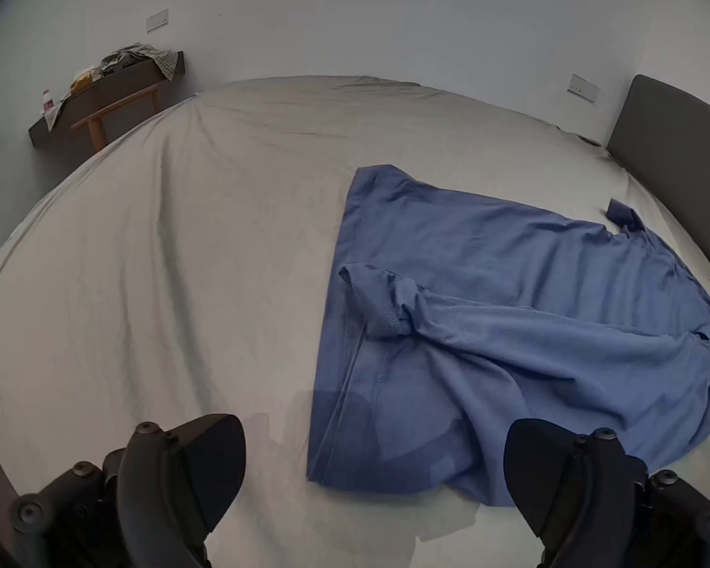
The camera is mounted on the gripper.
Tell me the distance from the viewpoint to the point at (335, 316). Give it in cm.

19.4 centimeters

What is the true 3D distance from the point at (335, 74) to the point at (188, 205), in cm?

111.9 centimeters

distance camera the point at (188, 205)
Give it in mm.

288 millimeters

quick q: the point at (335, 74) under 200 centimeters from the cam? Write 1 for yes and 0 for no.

1

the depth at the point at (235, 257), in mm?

232 millimeters

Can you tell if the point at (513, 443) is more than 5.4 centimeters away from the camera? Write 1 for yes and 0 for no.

1

